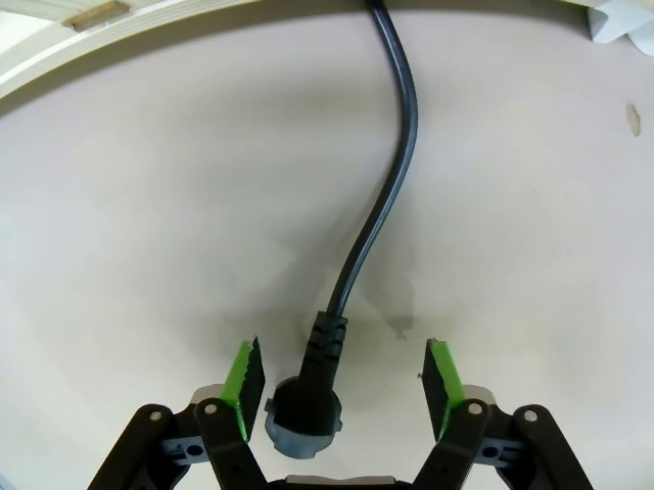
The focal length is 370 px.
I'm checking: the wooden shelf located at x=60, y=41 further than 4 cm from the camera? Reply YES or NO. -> YES.
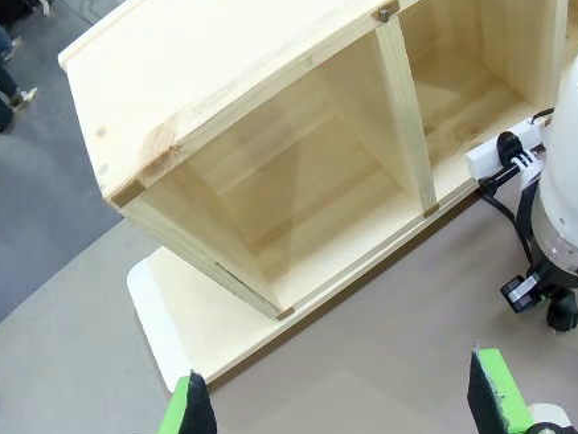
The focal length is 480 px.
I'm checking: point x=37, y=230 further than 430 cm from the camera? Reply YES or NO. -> NO.
